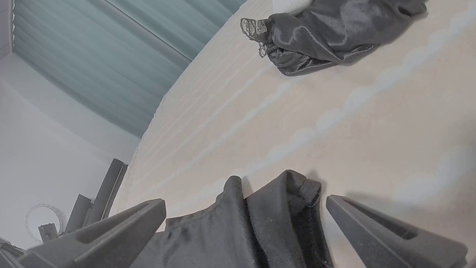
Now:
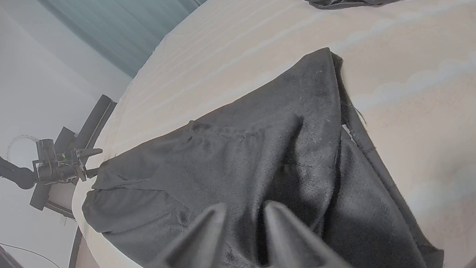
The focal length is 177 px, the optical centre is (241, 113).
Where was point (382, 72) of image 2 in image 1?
[358, 181]
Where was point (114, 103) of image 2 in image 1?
[125, 167]
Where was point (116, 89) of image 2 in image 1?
[127, 151]
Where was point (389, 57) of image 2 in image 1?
[368, 154]
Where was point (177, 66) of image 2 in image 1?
[170, 139]
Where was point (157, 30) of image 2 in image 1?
[155, 90]
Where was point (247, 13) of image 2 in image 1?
[223, 79]
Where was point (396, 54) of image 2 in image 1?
[377, 149]
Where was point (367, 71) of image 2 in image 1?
[341, 180]
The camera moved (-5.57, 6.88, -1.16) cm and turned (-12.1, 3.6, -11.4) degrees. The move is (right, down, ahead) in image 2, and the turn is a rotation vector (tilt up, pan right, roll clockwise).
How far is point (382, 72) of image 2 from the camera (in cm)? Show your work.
Same point in image 1: (358, 181)
Lens distortion: too large to triangulate
Depth by eye ≈ 12.0 cm
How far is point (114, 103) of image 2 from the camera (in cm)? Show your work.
Same point in image 1: (125, 167)
Lens distortion: too large to triangulate
Depth by eye ≈ 202.1 cm
